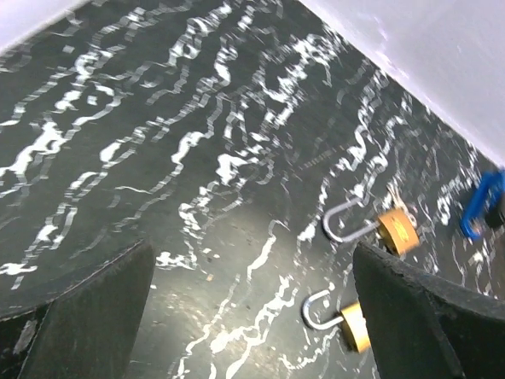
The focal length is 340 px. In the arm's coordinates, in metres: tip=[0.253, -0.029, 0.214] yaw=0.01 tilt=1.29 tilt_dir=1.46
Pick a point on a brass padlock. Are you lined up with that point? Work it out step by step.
Brass padlock: at (351, 319)
Where the gripper would land if lowered vertically: (175, 301)
Gap right in the image ~ 0.193 m
Gap up in the image ~ -0.012 m
Image right, in the arm's axes = (cos(yaw), sin(yaw)) = (cos(0.01), sin(0.01)) = (1.000, 0.010)
Image up, in the arm's axes = (-sin(yaw), cos(yaw)) = (-0.010, 1.000)
Move = gap right * image right + gap up * image up = 0.193 * (1.000, 0.010) + (-0.012) * (-0.010, 1.000) = (0.193, -0.010) m
Goal = tip + move = (0.253, -0.029) + (0.193, -0.010) = (0.446, -0.039) m
Length of the move = sqrt(0.193**2 + (-0.010)**2) = 0.193 m
Lined up (within 0.02 m)? 0.193 >= 0.02, so no
